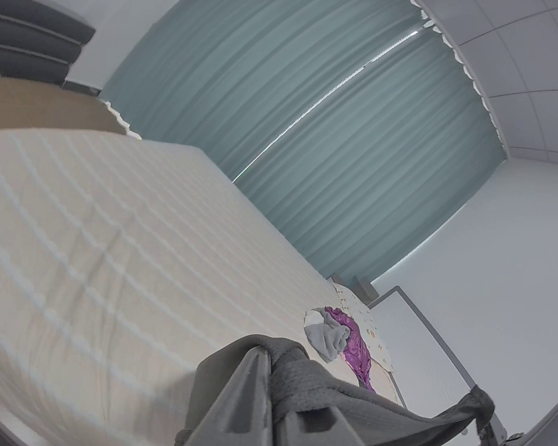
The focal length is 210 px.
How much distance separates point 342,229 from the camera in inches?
75.58

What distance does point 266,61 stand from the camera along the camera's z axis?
1508 millimetres

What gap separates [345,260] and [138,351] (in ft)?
6.510

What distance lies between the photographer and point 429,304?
4.449 ft

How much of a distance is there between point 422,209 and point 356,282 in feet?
3.284

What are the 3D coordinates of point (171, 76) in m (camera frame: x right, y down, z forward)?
(-0.920, -1.301, 1.520)

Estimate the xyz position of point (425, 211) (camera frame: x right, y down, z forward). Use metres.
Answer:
(1.456, -0.143, 1.862)

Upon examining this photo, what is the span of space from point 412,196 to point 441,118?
0.827 m

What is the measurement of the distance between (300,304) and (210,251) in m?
0.489

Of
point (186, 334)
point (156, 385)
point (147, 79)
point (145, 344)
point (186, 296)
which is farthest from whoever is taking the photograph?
point (147, 79)

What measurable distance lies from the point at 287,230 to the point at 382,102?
4.659 ft

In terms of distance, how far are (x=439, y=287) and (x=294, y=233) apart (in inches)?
52.51

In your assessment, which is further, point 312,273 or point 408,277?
point 408,277

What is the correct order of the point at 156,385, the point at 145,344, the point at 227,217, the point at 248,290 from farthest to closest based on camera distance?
the point at 227,217 > the point at 248,290 > the point at 145,344 > the point at 156,385

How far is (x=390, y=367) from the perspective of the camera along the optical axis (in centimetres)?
114.1

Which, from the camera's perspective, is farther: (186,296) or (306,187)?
(306,187)

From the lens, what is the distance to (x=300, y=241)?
6.415 ft

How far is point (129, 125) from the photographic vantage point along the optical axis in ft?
5.358

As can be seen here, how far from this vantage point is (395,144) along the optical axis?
66.46 inches

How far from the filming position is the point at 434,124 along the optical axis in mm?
1620

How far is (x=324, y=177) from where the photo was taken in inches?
70.37

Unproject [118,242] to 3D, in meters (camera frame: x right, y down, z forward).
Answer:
(-0.318, 0.033, 0.352)
